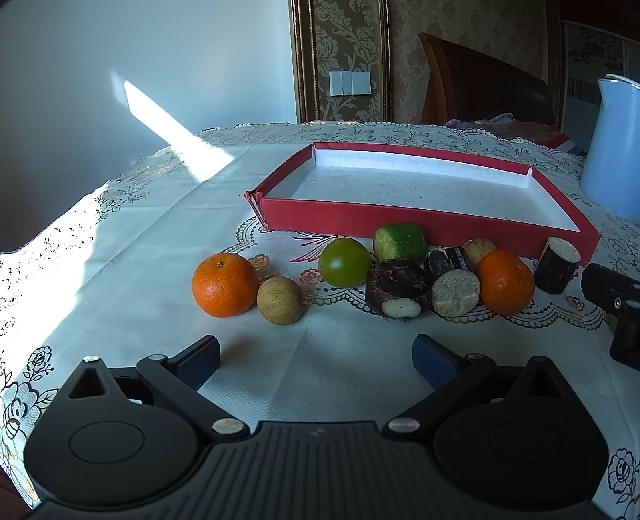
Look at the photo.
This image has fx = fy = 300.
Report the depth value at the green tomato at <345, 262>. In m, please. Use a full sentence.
Measured from the camera, the green tomato at <345, 262> is 0.186 m away.
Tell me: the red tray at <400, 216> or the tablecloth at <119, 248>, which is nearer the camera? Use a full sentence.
Of the red tray at <400, 216> and the tablecloth at <119, 248>, the one in front from the camera's view is the red tray.
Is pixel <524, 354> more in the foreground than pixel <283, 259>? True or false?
true
